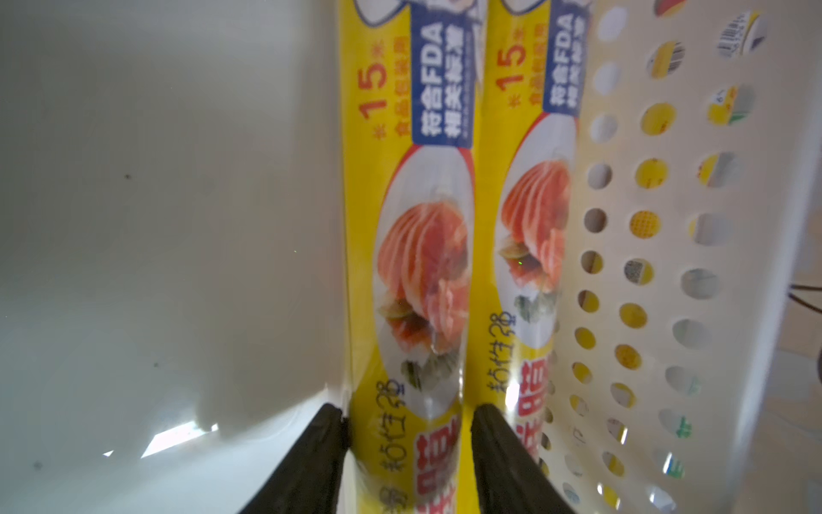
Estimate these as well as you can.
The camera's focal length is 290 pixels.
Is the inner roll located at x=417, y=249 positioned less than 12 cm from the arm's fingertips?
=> Yes.
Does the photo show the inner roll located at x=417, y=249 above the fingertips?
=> Yes.
